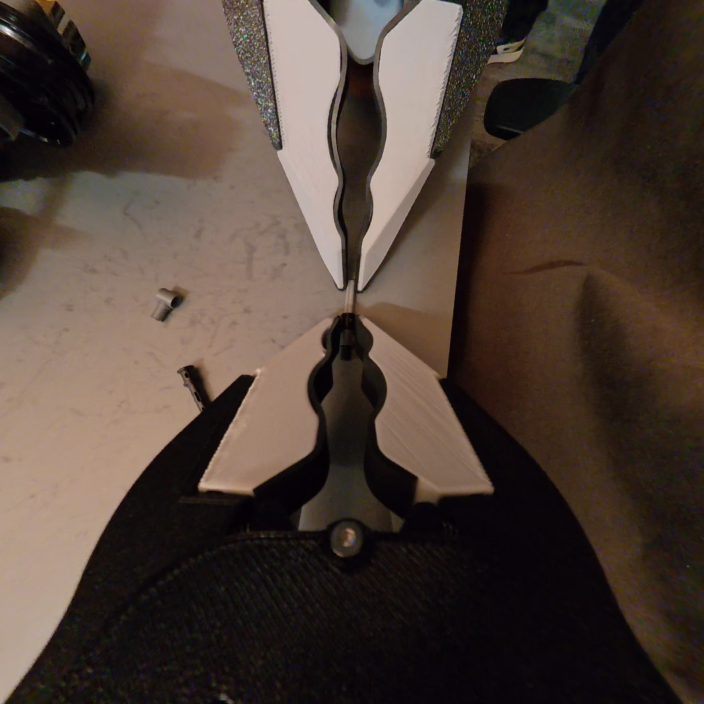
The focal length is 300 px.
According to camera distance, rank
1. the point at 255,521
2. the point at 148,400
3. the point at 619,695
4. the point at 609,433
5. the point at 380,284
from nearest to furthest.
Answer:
the point at 619,695
the point at 255,521
the point at 609,433
the point at 148,400
the point at 380,284

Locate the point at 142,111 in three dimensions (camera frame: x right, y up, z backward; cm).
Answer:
(-12.0, 13.8, -16.9)

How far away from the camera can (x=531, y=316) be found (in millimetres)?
141

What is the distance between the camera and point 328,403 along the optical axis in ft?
0.477

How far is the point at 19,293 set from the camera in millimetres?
140

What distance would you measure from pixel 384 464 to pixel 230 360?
4.05 inches

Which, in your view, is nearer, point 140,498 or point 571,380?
point 140,498

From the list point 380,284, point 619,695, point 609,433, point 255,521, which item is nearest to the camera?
point 619,695

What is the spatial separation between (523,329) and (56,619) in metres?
0.229

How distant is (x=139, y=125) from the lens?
16.7 centimetres

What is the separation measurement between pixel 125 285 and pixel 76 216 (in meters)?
0.047

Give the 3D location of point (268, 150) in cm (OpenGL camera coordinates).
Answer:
(-4.9, 11.8, -17.3)

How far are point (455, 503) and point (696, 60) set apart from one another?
0.626ft

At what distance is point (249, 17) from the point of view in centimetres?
9.7

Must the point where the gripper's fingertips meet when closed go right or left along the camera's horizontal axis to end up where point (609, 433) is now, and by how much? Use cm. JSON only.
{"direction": "right", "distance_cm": 10.0}

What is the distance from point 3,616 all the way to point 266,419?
141 mm

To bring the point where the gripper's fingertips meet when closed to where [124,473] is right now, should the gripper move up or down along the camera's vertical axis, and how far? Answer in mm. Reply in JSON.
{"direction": "down", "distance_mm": 67}

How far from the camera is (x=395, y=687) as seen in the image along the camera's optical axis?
3.8 cm

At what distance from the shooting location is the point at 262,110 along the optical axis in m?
0.110

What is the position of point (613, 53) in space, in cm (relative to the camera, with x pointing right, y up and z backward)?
(14.4, 16.4, -16.2)

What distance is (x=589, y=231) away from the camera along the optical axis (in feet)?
0.468

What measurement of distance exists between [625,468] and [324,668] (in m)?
0.127

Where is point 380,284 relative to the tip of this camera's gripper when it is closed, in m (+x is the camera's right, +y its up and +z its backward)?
(0.016, 0.023, -0.010)

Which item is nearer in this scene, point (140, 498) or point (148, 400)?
point (140, 498)

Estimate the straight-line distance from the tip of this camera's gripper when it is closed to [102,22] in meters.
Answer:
0.242

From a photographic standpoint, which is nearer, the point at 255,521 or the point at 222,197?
the point at 255,521

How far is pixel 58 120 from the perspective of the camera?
9.8 cm
